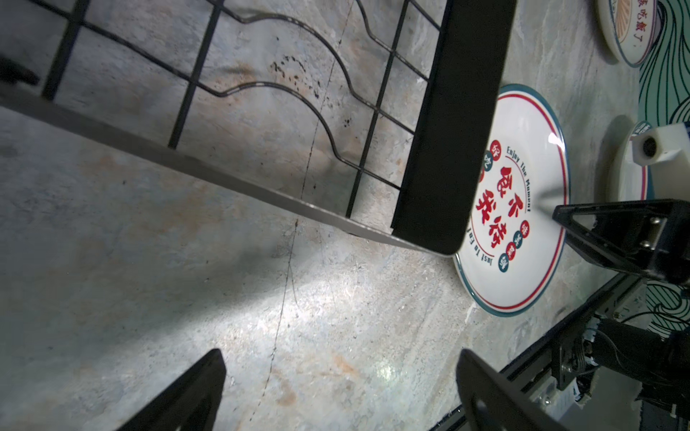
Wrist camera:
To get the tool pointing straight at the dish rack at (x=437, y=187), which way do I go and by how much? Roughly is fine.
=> 5 cm to the right / 4 cm up
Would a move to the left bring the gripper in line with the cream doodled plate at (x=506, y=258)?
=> No
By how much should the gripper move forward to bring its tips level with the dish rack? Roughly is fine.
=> 6 cm
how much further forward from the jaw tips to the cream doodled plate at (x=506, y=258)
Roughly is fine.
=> 15 cm
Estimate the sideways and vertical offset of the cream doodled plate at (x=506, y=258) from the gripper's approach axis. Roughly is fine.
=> 18 cm to the right / 6 cm down
